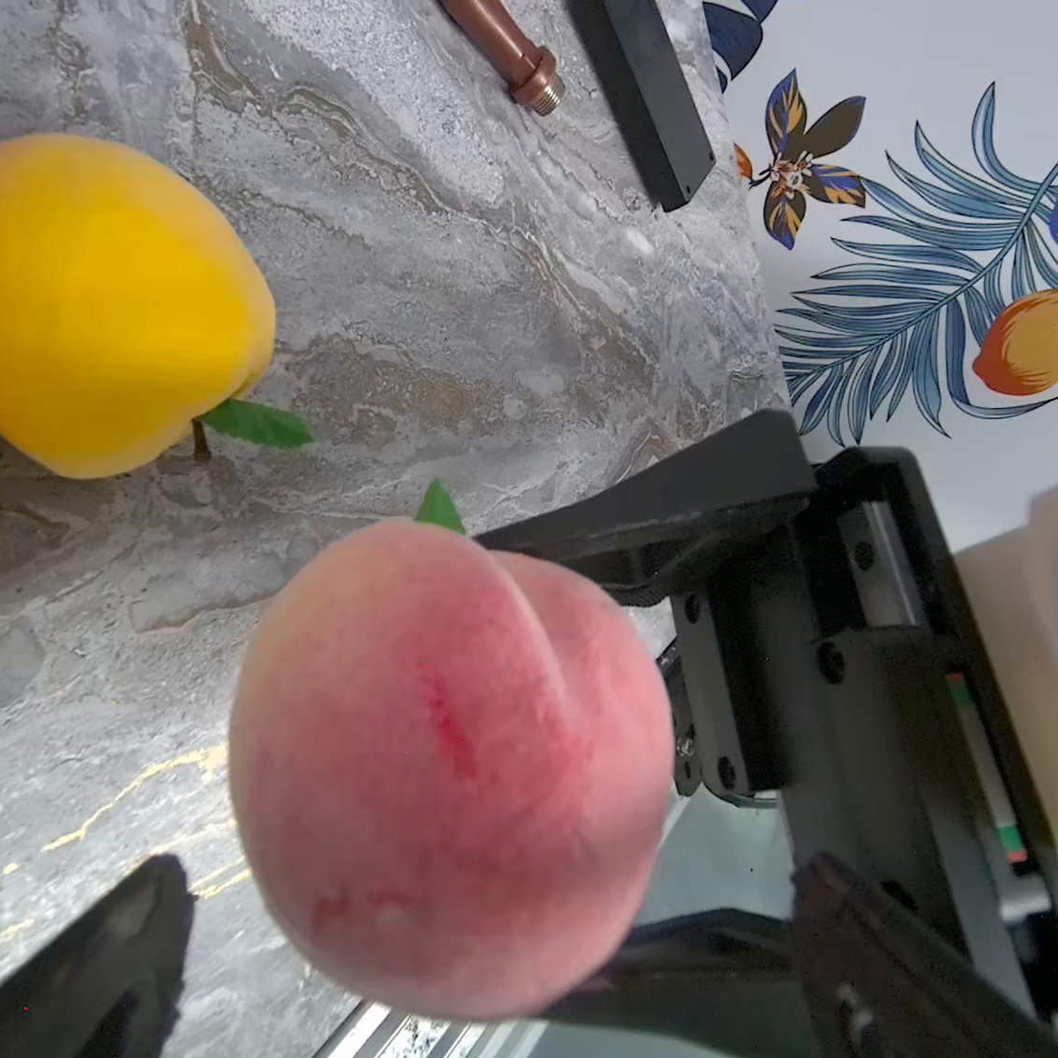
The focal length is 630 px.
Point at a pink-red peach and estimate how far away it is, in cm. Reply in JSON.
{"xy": [450, 746], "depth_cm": 8.1}
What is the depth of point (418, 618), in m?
0.087
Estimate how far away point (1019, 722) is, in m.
0.130
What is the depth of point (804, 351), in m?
0.637
